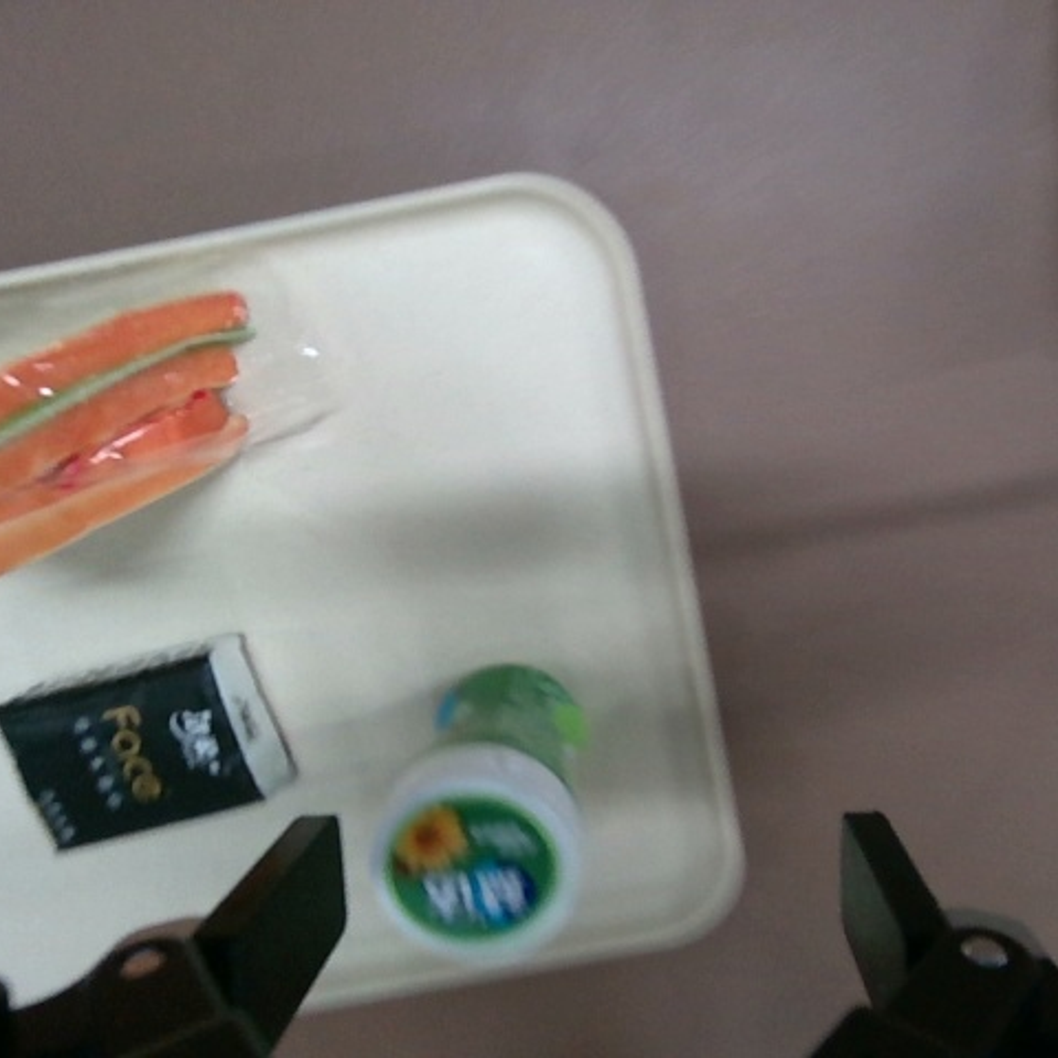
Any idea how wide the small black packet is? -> ~2.1 inches.
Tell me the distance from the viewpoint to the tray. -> ~11.2 inches.
